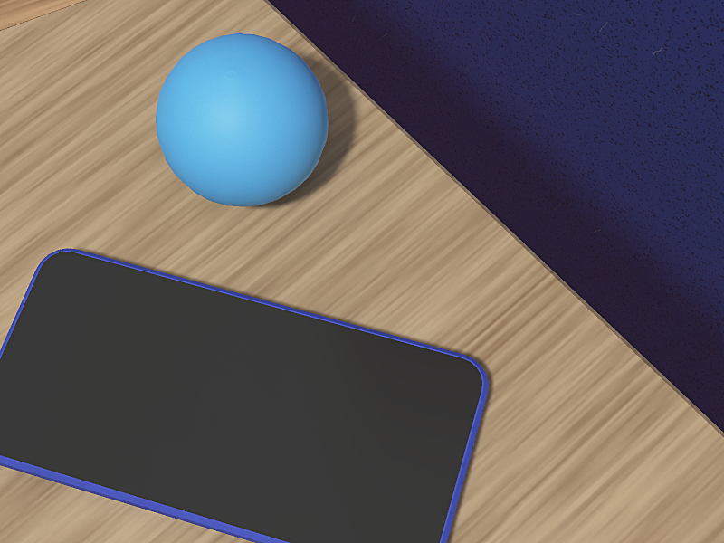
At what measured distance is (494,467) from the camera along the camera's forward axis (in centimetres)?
38.1

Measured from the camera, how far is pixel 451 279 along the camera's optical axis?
407mm

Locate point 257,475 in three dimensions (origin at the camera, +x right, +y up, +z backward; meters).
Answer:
(-0.032, -0.063, -0.374)

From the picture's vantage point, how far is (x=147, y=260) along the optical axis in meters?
0.41

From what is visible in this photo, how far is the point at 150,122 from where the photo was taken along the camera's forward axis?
1.428ft

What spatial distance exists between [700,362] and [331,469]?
65.8 cm

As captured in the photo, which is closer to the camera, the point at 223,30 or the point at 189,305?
the point at 189,305

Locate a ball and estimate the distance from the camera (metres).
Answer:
[242, 119], 0.373 metres

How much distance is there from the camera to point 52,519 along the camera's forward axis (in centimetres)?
37.9

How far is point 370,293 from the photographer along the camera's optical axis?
1.332ft

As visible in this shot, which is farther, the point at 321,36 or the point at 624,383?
the point at 321,36

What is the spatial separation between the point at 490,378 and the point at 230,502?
0.09 metres

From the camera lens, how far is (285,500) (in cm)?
37.1

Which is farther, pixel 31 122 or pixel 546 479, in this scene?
pixel 31 122

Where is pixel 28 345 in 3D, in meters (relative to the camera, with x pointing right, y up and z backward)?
(-0.108, -0.024, -0.394)

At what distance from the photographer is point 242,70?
1.234 ft

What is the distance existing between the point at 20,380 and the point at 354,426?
0.11m

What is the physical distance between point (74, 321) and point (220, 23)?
0.13 meters
